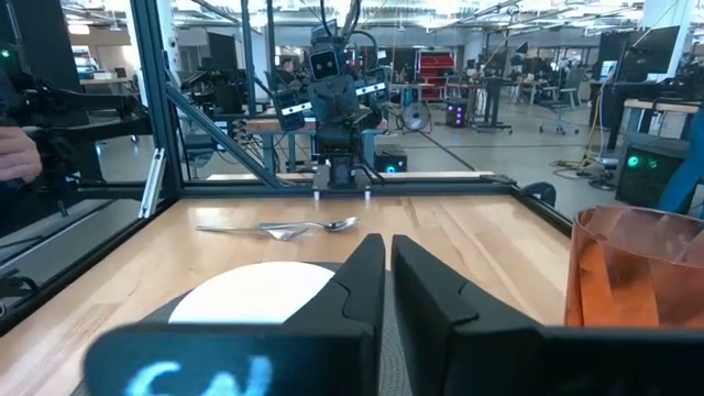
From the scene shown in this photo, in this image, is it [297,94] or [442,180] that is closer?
[297,94]

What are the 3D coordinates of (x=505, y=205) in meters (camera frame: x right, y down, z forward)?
(0.317, 0.019, 0.731)

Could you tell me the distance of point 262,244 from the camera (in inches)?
22.17

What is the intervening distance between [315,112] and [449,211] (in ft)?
1.057

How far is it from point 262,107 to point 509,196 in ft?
6.117

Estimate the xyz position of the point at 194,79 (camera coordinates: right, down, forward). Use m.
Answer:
(-0.845, -0.625, 1.911)

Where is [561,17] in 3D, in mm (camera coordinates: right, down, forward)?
(2594, -2204, 4353)

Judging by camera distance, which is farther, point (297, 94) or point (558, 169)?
point (558, 169)

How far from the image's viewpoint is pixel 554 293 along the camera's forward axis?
1.410 ft

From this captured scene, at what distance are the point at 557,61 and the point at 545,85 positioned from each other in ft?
1.096

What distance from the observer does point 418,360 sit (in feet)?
0.264

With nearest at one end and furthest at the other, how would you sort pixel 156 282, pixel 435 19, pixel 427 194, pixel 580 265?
pixel 580 265 → pixel 156 282 → pixel 427 194 → pixel 435 19

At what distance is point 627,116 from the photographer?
3.040 meters

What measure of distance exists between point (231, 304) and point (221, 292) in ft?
0.049

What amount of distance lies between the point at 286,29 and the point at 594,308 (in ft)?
14.367

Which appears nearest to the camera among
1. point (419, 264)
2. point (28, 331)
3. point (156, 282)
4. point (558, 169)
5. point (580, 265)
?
point (419, 264)

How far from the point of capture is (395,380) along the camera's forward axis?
0.975ft

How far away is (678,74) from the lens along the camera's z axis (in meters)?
2.735

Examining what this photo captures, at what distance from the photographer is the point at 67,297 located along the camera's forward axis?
1.381 ft

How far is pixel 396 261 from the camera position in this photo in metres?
0.099

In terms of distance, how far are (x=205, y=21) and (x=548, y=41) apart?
4102 mm

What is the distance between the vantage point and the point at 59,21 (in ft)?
8.306

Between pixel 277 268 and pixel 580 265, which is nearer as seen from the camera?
pixel 580 265
